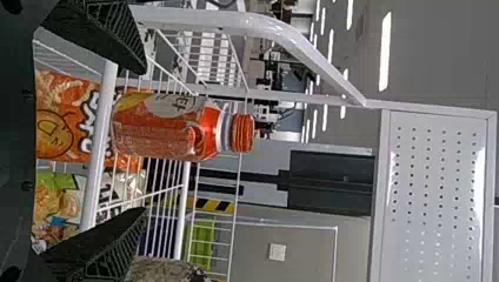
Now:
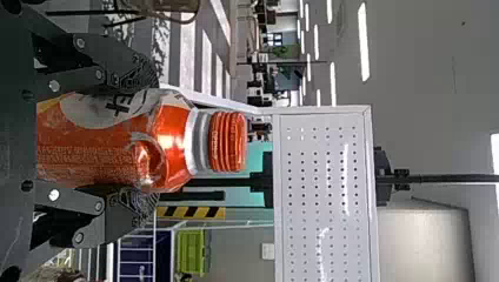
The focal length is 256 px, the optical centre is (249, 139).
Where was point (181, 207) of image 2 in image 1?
[191, 198]
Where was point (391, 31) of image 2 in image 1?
[417, 43]
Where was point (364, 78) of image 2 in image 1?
[380, 87]
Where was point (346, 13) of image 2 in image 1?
[368, 21]
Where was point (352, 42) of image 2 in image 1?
[371, 51]
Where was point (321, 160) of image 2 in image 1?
[434, 166]
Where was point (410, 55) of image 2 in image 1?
[435, 70]
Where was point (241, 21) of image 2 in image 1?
hidden
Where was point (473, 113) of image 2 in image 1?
out of view
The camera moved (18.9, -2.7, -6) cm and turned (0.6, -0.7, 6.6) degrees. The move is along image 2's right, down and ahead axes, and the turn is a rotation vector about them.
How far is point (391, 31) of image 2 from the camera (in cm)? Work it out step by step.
Match in image 1: (417, 43)
Lens distortion: small
With the camera's turn undone = (417, 43) rotated by (-0.6, 0.7, -6.6) degrees = (409, 26)
Disparity in x = 409 − 391 = 18 px
Pixels from centre = 409 − 249 = 160 px
Depth = (focal length × move right − pixels from centre × move ahead) / disparity = (256 × 18.9 − 160 × (-6)) / 18 = (4838.4 − (-960)) / 18 = 5798.4 / 18 = 322.1 cm
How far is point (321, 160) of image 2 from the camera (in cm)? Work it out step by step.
Match in image 1: (434, 166)
Lens distortion: small
With the camera's turn undone = (434, 166) rotated by (-0.6, 0.7, -6.6) degrees = (441, 147)
Disparity in x = 441 − 321 = 120 px
Pixels from centre = 441 − 249 = 192 px
Depth = (focal length × move right − pixels from centre × move ahead) / disparity = (256 × 18.9 − 192 × (-6)) / 120 = (4838.4 − (-1152)) / 120 = 5990.4 / 120 = 49.9 cm
